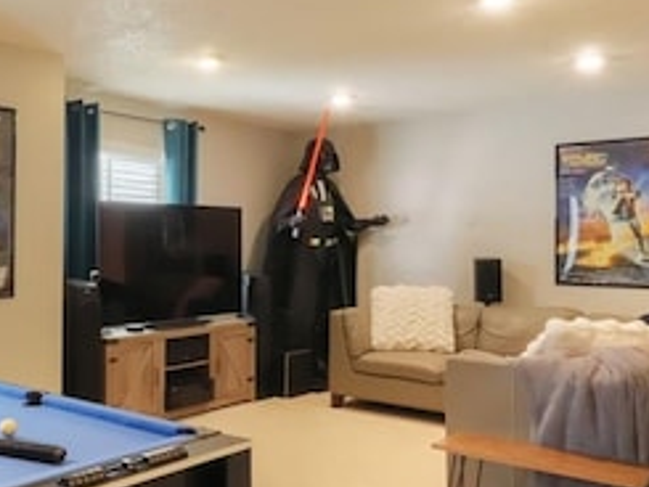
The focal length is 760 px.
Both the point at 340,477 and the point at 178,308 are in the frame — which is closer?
the point at 340,477

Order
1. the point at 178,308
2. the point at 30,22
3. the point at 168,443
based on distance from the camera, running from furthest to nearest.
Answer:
the point at 178,308
the point at 30,22
the point at 168,443

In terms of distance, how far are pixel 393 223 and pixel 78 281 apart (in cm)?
314

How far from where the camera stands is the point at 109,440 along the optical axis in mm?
1787

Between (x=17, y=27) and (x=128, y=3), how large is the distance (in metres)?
0.74

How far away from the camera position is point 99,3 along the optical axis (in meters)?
3.40

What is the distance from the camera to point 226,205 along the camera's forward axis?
21.3ft

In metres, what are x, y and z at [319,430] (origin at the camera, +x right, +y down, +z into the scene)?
(-0.07, 1.23, 5.07)

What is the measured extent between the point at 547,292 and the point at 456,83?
6.08ft

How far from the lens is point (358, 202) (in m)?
7.13

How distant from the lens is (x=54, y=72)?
14.0ft

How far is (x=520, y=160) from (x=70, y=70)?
3.58 m

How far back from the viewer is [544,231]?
20.5 ft

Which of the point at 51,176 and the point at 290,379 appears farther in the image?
the point at 290,379

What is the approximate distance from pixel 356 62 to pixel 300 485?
2480 mm

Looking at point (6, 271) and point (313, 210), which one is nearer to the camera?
point (6, 271)

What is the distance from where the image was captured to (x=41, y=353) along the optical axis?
419cm

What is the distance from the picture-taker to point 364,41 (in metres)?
4.23

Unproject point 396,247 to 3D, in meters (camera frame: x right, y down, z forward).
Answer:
(0.58, 0.03, 6.96)

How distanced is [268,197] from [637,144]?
9.65 feet

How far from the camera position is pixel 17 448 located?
159 centimetres

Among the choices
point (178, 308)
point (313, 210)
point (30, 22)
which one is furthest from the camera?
point (313, 210)

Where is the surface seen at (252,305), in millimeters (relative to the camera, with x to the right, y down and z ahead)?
(-602, 494, 6037)
